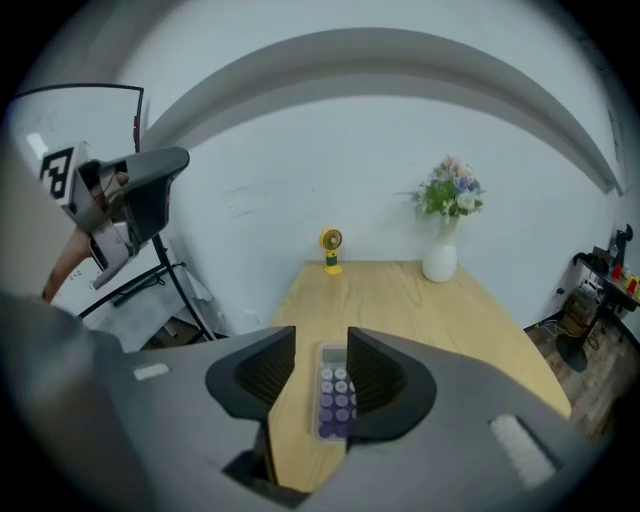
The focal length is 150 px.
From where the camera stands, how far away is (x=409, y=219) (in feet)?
1.563

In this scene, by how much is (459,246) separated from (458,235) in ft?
0.155

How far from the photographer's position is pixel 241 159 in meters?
0.480

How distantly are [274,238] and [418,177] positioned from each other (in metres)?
0.569

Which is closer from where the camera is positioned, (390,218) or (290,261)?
(390,218)

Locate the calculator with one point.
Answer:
[336, 398]

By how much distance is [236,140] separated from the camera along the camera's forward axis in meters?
0.452

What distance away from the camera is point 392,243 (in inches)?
20.55

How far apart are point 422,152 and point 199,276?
1.245 meters

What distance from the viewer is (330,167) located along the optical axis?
453 millimetres

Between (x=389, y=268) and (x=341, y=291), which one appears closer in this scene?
(x=341, y=291)

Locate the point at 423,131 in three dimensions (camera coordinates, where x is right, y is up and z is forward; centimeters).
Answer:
(32.9, 39.5, 35.0)

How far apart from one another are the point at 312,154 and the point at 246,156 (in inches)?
10.08

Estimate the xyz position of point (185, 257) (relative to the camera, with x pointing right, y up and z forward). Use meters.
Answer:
(-0.842, -0.024, 0.747)

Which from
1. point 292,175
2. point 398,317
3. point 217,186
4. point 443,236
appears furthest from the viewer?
point 217,186

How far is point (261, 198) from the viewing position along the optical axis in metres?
0.531

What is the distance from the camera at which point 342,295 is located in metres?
0.392

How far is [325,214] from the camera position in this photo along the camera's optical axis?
518mm
